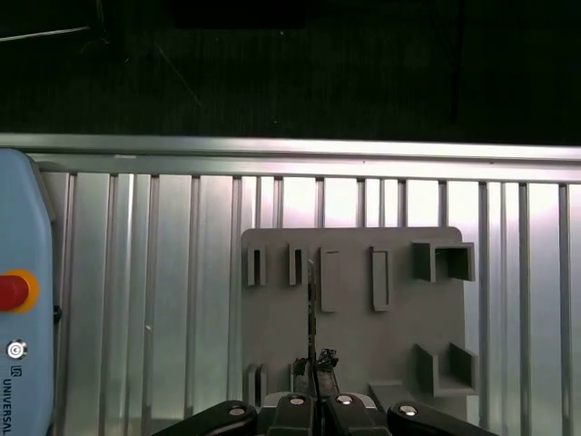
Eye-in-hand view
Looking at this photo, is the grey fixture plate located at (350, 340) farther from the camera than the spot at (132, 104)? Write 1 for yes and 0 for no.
0
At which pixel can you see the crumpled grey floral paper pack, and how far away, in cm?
I'd need a view that shows the crumpled grey floral paper pack, and this one doesn't.
